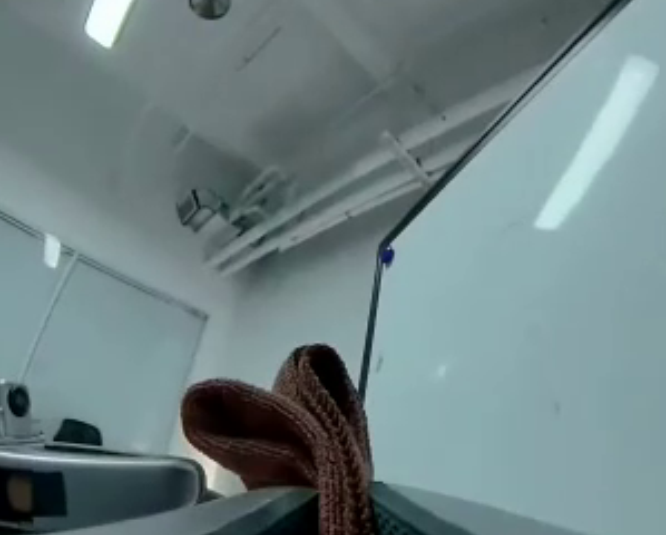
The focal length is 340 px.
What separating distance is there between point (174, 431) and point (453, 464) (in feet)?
9.572

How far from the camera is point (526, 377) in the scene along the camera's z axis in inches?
8.22

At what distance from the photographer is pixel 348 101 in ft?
8.153

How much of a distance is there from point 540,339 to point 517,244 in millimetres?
91

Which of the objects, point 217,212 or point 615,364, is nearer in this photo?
point 615,364

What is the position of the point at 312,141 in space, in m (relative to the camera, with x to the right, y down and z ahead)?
(-0.171, -1.070, 2.832)

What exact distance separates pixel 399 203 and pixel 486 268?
6.570ft

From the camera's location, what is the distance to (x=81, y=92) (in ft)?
8.359

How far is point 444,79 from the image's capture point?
2.093 meters

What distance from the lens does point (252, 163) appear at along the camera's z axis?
10.419ft

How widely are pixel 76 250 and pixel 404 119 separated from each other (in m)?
2.693

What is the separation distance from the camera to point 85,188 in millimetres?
2516

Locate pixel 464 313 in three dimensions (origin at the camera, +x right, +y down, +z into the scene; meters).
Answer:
(0.124, 0.041, 0.303)

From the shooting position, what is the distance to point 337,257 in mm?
2470

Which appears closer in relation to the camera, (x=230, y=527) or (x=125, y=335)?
(x=230, y=527)

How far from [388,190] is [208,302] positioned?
199.8 centimetres

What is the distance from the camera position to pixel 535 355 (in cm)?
20.9

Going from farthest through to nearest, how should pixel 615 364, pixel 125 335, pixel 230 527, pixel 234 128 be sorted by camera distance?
pixel 234 128 → pixel 125 335 → pixel 615 364 → pixel 230 527

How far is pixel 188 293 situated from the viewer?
9.625 feet

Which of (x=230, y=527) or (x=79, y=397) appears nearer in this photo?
(x=230, y=527)

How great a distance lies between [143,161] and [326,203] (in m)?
1.910

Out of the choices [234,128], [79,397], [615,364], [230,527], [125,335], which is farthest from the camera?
[234,128]

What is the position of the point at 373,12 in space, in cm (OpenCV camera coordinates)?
(23.1, -156.8, 185.5)
